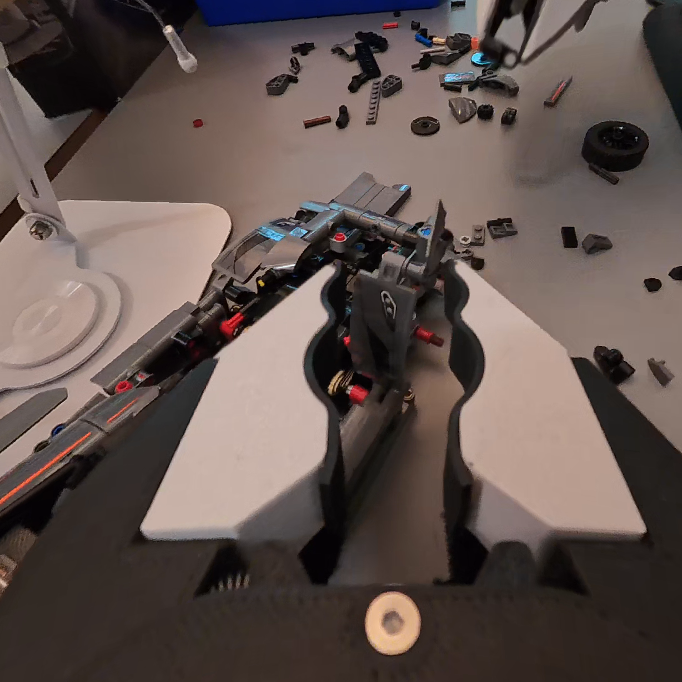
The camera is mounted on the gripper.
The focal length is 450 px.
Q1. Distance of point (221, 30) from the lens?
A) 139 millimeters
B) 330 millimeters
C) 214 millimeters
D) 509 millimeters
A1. D

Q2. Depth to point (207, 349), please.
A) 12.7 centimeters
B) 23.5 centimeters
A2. B

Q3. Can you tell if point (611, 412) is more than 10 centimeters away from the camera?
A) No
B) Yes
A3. A

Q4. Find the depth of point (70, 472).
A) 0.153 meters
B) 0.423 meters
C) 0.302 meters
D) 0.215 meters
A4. A

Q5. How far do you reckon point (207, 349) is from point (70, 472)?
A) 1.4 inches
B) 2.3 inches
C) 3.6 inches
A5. C

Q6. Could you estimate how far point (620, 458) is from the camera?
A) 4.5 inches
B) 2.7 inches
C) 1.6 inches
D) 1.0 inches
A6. B

